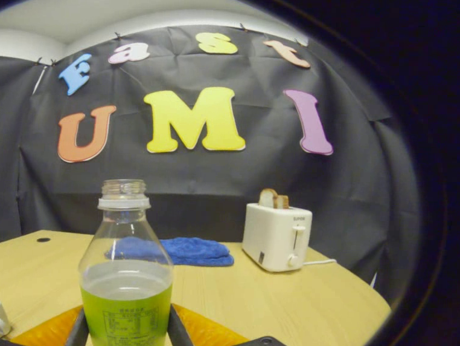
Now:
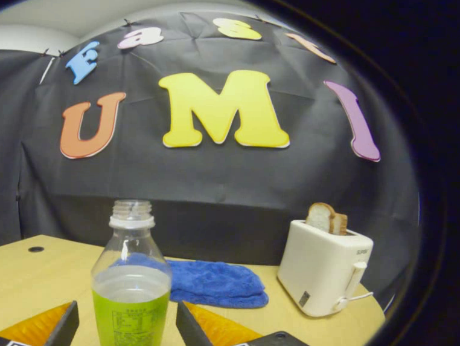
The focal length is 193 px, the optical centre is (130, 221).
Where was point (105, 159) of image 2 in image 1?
[100, 163]
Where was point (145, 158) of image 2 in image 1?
[133, 161]
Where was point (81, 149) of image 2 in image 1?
[78, 154]
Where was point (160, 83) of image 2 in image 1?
[144, 99]
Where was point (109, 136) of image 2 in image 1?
[102, 144]
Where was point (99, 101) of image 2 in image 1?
[93, 112]
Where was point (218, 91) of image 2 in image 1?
[191, 107]
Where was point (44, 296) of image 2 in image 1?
[64, 265]
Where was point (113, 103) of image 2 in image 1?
[105, 114]
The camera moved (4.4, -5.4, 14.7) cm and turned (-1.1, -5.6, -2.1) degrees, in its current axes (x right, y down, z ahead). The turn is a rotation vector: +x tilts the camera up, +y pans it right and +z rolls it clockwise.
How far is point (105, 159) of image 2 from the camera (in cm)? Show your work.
Match in image 1: (100, 163)
Lens distortion: too large to triangulate
Depth by eye ~ 63.0 cm
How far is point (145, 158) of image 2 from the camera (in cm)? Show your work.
Match in image 1: (133, 161)
Lens distortion: too large to triangulate
Depth by eye ~ 55.1 cm
